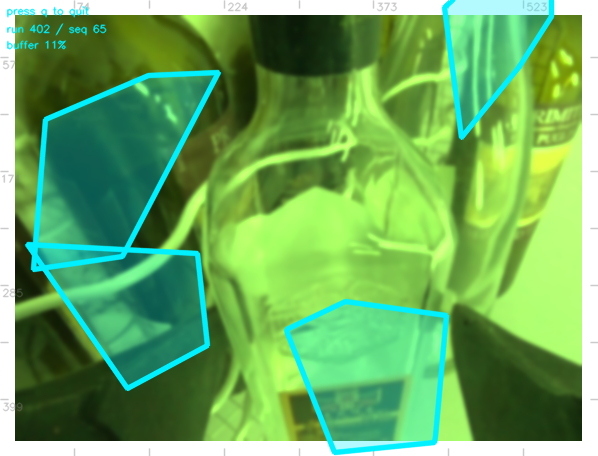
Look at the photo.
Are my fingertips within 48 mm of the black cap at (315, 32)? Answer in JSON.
{"value": false}
